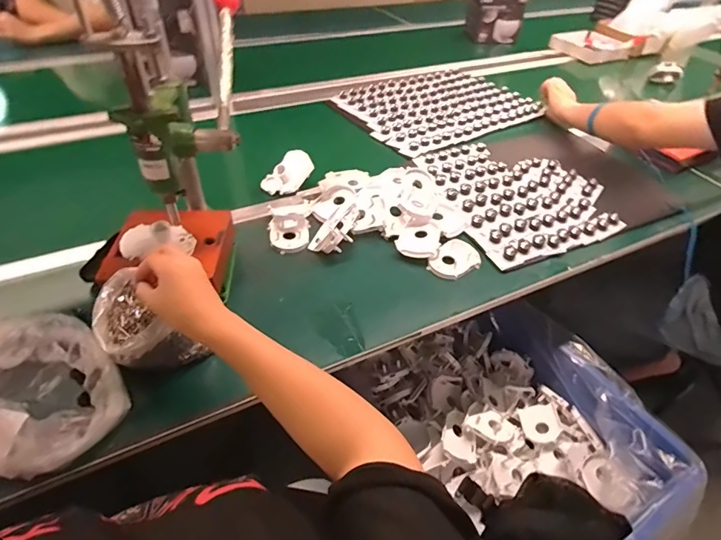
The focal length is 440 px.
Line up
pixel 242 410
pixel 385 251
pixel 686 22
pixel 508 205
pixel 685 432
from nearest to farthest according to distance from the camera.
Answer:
pixel 242 410
pixel 385 251
pixel 508 205
pixel 685 432
pixel 686 22

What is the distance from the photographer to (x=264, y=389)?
42.2 cm

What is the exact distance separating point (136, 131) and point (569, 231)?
2.243ft

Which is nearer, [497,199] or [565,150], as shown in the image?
[497,199]

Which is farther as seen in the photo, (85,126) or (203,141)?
(85,126)

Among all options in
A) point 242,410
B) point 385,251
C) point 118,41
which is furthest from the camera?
point 385,251

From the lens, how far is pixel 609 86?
5.371 ft

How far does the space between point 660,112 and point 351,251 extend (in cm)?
66.7

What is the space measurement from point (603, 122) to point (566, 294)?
0.407 meters

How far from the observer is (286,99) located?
1.159 meters

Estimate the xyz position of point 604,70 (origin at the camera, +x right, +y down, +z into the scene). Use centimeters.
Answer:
(86.0, -70.1, 151.3)

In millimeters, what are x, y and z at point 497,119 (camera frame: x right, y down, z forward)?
(352, -386, 1104)

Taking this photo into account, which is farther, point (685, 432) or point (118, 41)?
point (685, 432)

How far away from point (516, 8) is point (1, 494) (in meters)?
1.804

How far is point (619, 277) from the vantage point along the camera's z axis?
3.368ft

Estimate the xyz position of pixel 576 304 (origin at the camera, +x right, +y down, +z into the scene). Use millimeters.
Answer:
(542, 86, 1080)

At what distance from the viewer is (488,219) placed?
0.791m

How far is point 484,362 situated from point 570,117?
2.117 feet

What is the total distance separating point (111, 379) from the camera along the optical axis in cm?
51.3

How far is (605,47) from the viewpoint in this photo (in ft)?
5.038

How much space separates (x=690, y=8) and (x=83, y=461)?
6.746ft

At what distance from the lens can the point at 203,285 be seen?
1.444 ft

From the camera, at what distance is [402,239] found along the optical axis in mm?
740
